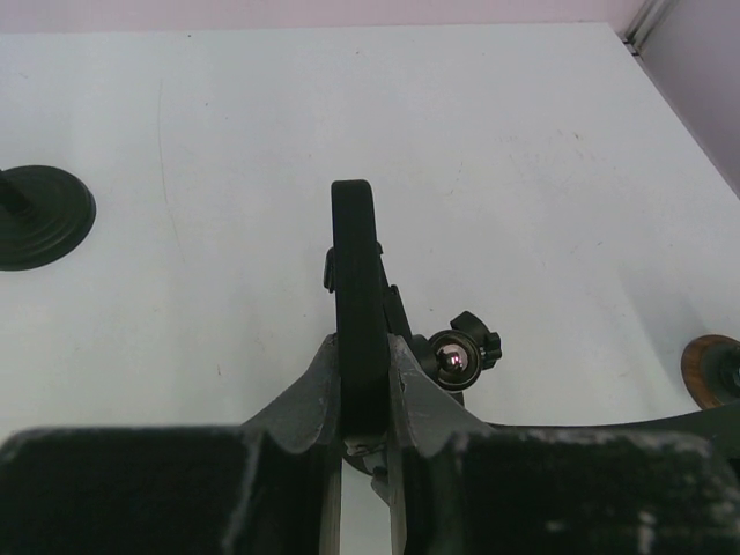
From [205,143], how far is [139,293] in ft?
0.62

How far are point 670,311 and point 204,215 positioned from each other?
1.599 feet

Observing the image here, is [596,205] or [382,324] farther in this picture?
[596,205]

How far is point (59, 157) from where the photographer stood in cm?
46.2

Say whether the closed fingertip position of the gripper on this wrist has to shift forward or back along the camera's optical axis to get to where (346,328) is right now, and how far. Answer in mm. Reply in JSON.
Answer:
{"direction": "back", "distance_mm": 30}

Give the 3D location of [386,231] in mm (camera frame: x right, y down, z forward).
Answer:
(13, -51, 469)

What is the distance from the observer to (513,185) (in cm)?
52.2

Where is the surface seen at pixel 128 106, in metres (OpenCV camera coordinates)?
(-0.278, -0.198, 0.508)

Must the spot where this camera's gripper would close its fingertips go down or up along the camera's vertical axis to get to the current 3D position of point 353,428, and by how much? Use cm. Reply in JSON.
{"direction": "down", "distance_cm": 1.9}

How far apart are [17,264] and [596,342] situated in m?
0.54

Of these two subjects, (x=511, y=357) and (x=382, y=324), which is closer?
(x=382, y=324)

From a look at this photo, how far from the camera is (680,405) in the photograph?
1.363ft

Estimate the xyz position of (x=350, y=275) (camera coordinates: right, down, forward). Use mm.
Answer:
(-7, -2, 128)

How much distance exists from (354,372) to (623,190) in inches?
21.31

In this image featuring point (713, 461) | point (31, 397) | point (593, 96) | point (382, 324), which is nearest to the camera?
point (713, 461)

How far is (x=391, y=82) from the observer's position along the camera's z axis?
58.1 centimetres

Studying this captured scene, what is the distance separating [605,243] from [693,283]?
10.1 centimetres

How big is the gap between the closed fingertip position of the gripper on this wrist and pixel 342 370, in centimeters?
4.0

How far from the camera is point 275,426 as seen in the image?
0.08m

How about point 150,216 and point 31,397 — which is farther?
point 150,216

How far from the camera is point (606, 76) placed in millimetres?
645

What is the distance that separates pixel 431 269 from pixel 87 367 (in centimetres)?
31.6

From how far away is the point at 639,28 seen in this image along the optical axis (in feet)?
2.35

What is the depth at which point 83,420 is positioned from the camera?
348 millimetres

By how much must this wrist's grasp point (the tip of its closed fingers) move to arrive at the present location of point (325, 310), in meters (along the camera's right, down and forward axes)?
(-0.043, 0.009, 0.269)

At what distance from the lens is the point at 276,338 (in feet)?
1.31

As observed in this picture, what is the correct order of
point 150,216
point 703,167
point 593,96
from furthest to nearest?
point 593,96, point 703,167, point 150,216
